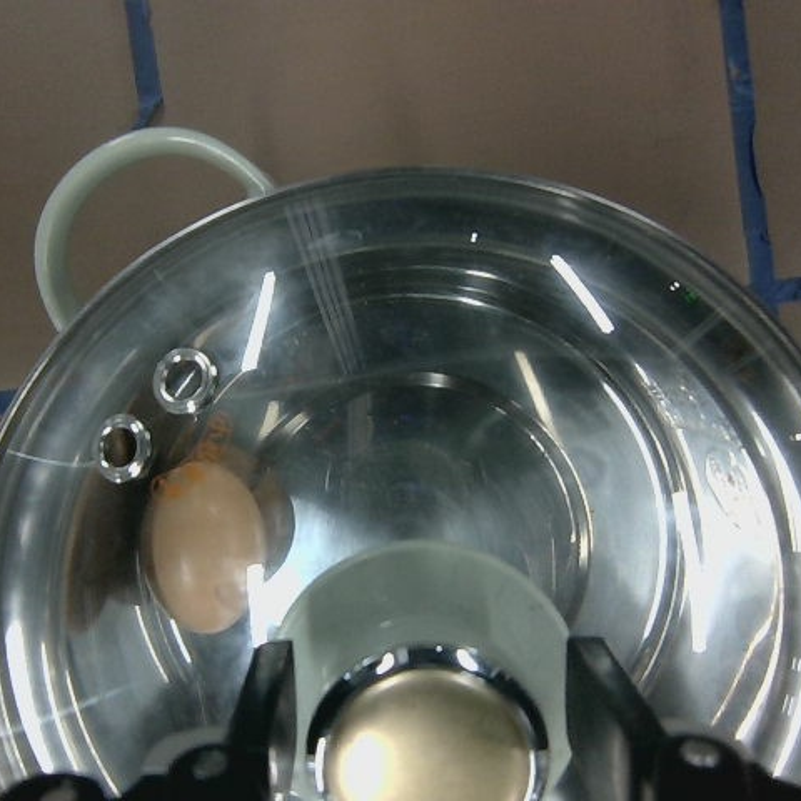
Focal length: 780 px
- I need to know whether the lid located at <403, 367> is less than 0.07 metres from the hand's fingertips. Return a boolean.
= False
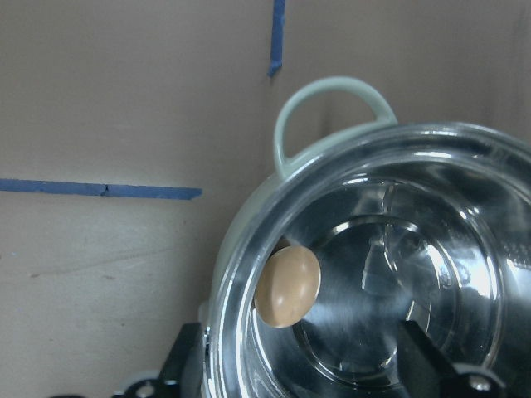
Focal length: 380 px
- I need to know whether the egg is less than 0.05 metres from the hand's fingertips. Return a boolean.
= False
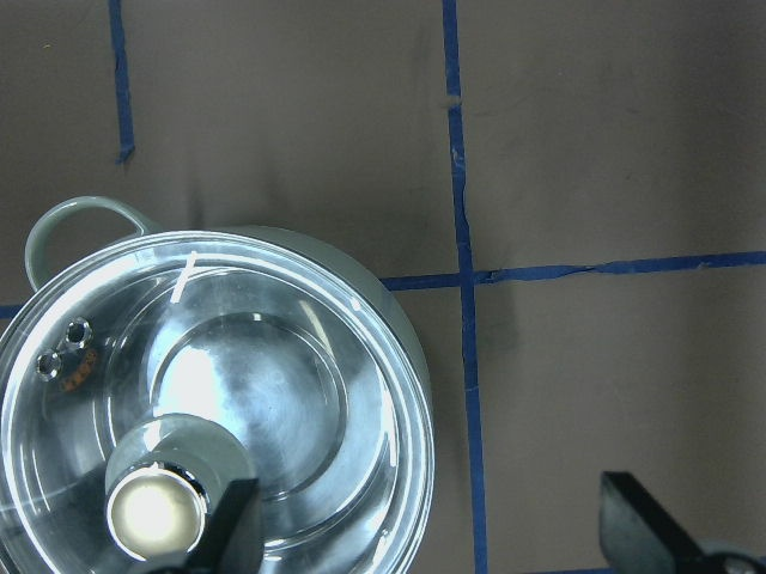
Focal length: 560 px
- I need to know whether the lid located at <228, 329> is less than 0.6 metres from the hand's fingertips. Return a boolean.
= True
